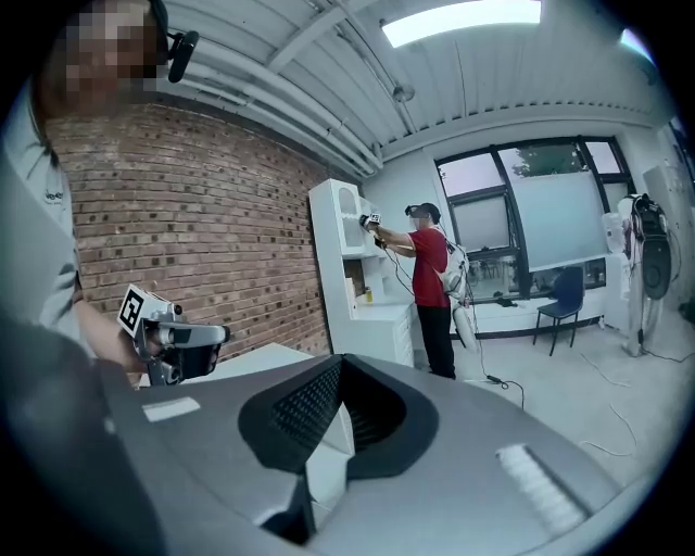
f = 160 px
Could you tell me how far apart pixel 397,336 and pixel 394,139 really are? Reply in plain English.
Measured in 3D, the distance from pixel 397,336 to pixel 394,139 is 2.57 m.
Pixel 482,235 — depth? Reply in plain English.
From where the picture was taken, pixel 482,235 is about 1.88 m away.
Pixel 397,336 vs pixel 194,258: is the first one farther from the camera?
Yep
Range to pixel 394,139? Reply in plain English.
Measured from the camera, pixel 394,139 is 1.93 m away.
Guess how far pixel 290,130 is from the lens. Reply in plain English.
The distance between the lens and pixel 290,130 is 1.22 m.
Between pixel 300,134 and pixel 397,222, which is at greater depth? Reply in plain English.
Between pixel 300,134 and pixel 397,222, the more distant from the lens is pixel 397,222.
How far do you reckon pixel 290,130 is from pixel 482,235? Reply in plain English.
From pixel 290,130 to pixel 482,235 it is 2.65 m.
